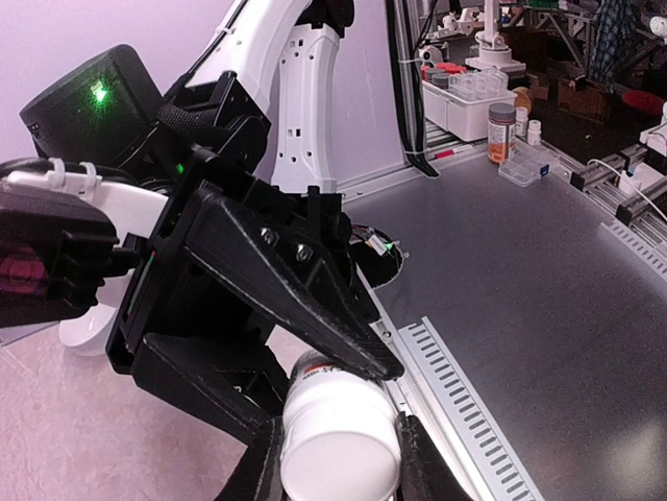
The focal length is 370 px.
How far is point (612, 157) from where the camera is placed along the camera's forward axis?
553 mm

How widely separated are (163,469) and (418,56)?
0.69m

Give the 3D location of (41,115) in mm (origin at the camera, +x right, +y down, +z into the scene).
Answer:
(-140, -64, 128)

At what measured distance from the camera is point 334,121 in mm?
604

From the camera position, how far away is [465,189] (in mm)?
602

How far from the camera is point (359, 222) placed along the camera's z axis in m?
0.59

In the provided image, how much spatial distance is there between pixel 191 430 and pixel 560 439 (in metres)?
0.40

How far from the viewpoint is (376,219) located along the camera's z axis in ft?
1.92

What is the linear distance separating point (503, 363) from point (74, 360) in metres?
0.61

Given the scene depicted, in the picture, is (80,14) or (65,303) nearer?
(65,303)

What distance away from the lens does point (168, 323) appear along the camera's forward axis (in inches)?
4.93

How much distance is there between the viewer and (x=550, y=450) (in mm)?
276

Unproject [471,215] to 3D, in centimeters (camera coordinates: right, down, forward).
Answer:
(21.3, -5.5, 54.8)

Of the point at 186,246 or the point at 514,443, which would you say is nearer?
the point at 186,246

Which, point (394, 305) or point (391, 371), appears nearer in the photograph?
point (391, 371)

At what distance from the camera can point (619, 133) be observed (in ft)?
6.87

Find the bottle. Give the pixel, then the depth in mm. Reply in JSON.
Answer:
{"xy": [336, 419], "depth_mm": 75}

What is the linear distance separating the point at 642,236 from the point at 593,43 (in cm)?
269.5
